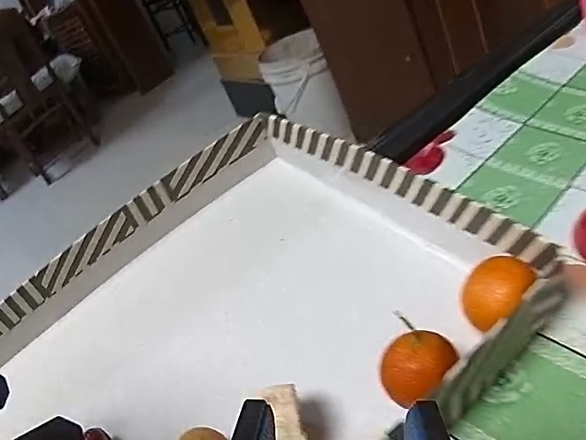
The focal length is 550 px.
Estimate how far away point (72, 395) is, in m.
0.27
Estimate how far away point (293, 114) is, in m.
1.93
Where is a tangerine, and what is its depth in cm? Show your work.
Position in the image: (500, 280)
Edge pixels: (471, 322), (515, 258)
Apparent size = sqrt((515 - 471)^2 + (322 - 258)^2) = 78 px
Actual size: about 3.2 cm
Depth = focal length * actual size / apparent size = 550 * 3.2 / 78 = 22.6 cm
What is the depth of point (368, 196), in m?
0.30
